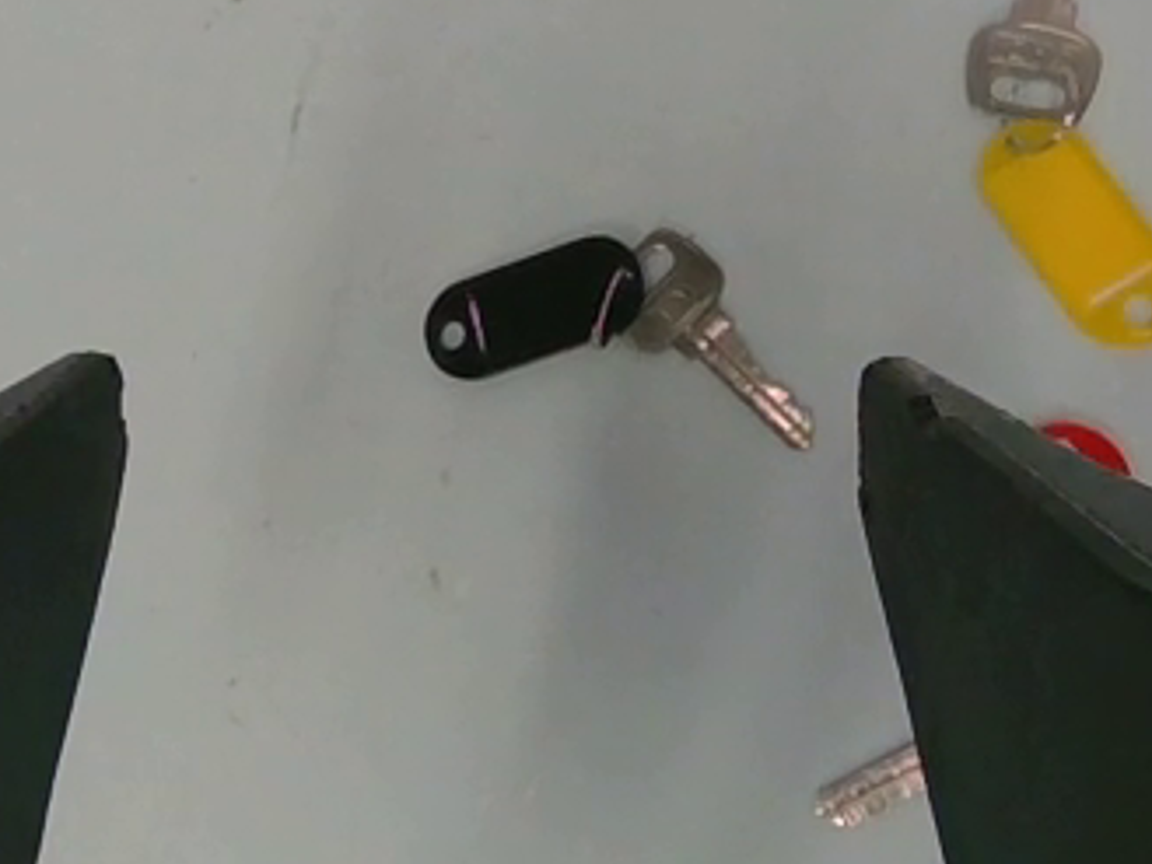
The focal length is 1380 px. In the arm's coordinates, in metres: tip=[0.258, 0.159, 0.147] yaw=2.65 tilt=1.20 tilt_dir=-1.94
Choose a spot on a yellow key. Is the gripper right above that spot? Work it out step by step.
Yellow key: pixel (1059, 204)
Going straight down, the gripper lands at: (695, 502)
Gap right in the image ≈ 0.074 m
Gap up in the image ≈ 0.053 m
Image right, in the arm's axes = (cos(yaw), sin(yaw)) = (cos(2.65), sin(2.65)) = (-0.882, 0.472)
Image up, in the arm's axes = (-sin(yaw), cos(yaw)) = (-0.472, -0.882)
Move = gap right × image right + gap up × image up = 0.074 × (-0.882, 0.472) + 0.053 × (-0.472, -0.882) = (-0.090, -0.012) m
Goal = tip + move = (0.258, 0.159) + (-0.090, -0.012) = (0.168, 0.147) m
Length of the move = √((-0.090)² + (-0.012)²) = 0.091 m
Lined up (within 0.02 m)? 0.091 ≥ 0.02, so no
